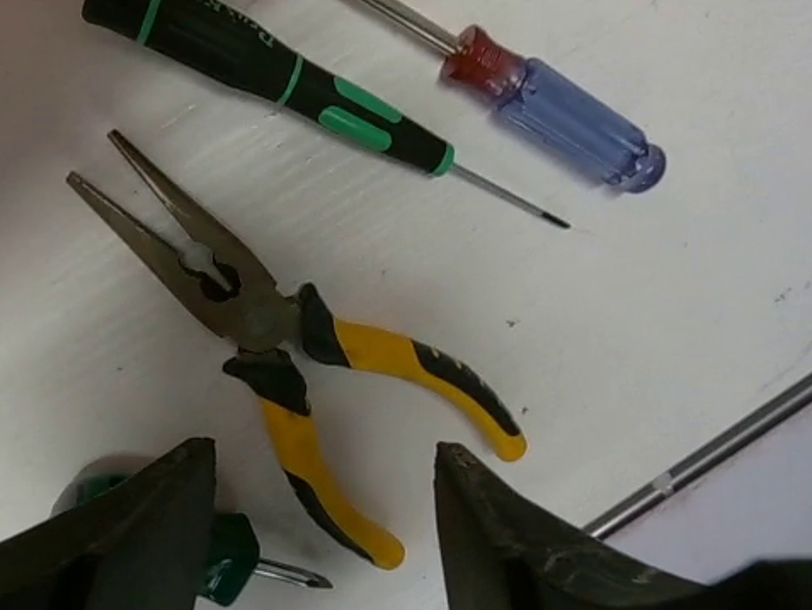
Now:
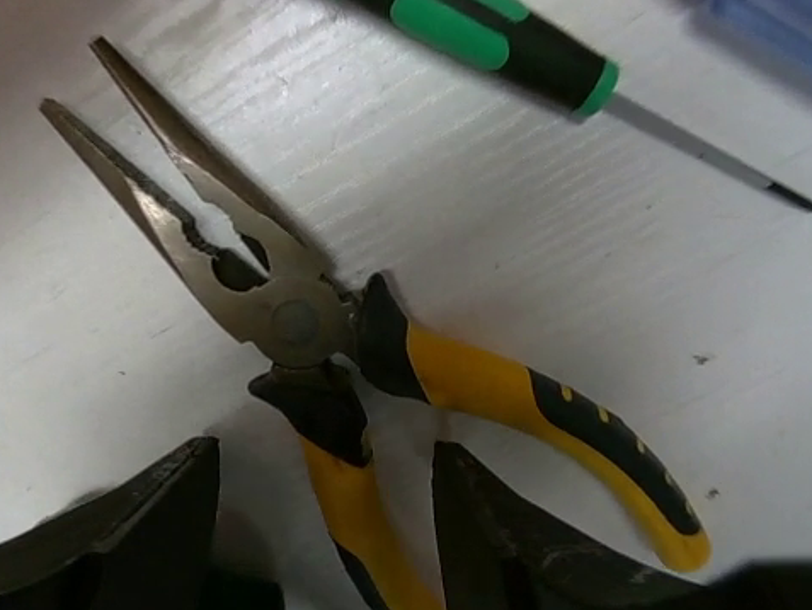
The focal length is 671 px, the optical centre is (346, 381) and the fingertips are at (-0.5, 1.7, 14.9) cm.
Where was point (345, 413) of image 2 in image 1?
[295, 380]
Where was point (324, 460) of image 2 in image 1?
[279, 414]
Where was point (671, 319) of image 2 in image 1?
[492, 299]
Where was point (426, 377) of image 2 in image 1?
[349, 351]
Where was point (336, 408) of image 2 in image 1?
[288, 377]
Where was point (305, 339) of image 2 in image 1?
[267, 332]
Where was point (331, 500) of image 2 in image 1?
[286, 441]
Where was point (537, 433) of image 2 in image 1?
[419, 381]
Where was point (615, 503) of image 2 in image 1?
[466, 420]
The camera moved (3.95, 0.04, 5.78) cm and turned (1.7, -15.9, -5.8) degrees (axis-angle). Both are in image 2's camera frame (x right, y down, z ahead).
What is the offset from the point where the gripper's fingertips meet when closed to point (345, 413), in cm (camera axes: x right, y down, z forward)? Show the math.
Match in image 1: (295, 380)
Lens distortion: small
Without the rotation = (295, 380) rotated by (-1.7, 15.9, 5.8) degrees = (482, 405)
Parallax in x = 482 - 345 = 137 px
Pixels from centre = 482 - 346 = 136 px
Depth = (focal length * move right - pixels from centre * move ahead) / parallax = (671 * 3.95 - 136 * 5.78) / 137 = (2650.45 - 786.08) / 137 = 1864.37 / 137 = 13.6 cm
Right of the camera = (x - centre x) * depth / focal length = (345 - 346) * 13.6 / 671 = 0.0 cm
Down from the camera = (y - centre y) * depth / focal length = (413 - 381) * 13.6 / 671 = 0.6 cm
Offset = (right, down, depth) - fingertips = (0.0, 0.6, 13.6) - (-0.5, 1.7, 14.9) = (0.5, -1.1, -1.3) cm
Would closing now pinch that exact spot? maybe
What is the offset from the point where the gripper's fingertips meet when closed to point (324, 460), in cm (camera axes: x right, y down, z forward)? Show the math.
Match in image 1: (279, 414)
Lens distortion: small
Without the rotation = (279, 414) rotated by (-1.7, 15.9, 5.8) degrees = (462, 437)
Parallax in x = 462 - 324 = 138 px
Pixels from centre = 462 - 346 = 116 px
Depth = (focal length * move right - pixels from centre * move ahead) / parallax = (671 * 3.95 - 116 * 5.78) / 138 = (2650.45 - 670.48) / 138 = 1979.97 / 138 = 14.3 cm
Right of the camera = (x - centre x) * depth / focal length = (324 - 346) * 14.3 / 671 = -0.5 cm
Down from the camera = (y - centre y) * depth / focal length = (460 - 381) * 14.3 / 671 = 1.7 cm
Offset = (right, down, depth) - fingertips = (-0.5, 1.7, 14.3) - (-0.5, 1.7, 14.9) = (0.0, 0.0, -0.6) cm
Would closing now pinch that exact spot? yes
